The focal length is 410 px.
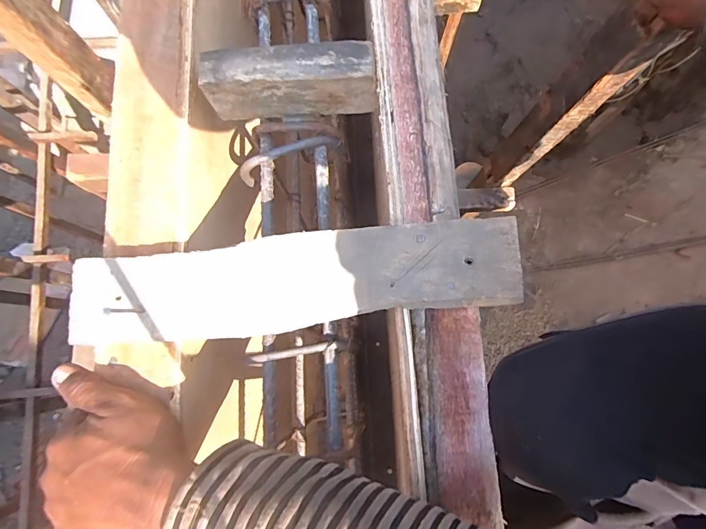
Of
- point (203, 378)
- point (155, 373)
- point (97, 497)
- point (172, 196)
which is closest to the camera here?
point (97, 497)

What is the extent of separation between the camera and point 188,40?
1.260 feet

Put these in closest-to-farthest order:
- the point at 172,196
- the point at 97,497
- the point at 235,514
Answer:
the point at 235,514, the point at 97,497, the point at 172,196

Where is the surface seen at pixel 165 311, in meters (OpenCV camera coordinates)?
(-0.142, 0.036, 0.324)

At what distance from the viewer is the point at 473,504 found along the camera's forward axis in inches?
11.67

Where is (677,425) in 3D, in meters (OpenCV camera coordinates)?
(0.247, 0.122, 0.297)

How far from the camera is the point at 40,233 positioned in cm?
200.4

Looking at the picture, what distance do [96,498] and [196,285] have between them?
15.0 cm

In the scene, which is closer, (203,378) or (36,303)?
(203,378)

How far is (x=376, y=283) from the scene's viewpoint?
0.317 m

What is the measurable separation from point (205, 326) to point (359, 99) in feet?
0.774

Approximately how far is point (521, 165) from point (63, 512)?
90.4cm

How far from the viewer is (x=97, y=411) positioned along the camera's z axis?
0.973 ft

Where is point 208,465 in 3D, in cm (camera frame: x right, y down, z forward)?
(-9.1, 12.8, 26.7)

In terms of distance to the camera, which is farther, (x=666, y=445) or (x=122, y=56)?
(x=122, y=56)

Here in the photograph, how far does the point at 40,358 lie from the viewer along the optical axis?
6.065ft

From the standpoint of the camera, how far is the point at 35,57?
55.8 cm

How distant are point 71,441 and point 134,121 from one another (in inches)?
10.09

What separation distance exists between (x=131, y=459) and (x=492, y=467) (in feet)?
0.822

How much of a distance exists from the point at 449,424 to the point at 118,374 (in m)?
0.258

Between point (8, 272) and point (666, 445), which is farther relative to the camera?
point (8, 272)

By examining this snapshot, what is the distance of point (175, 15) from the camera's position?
38.7cm

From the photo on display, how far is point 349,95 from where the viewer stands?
369 millimetres
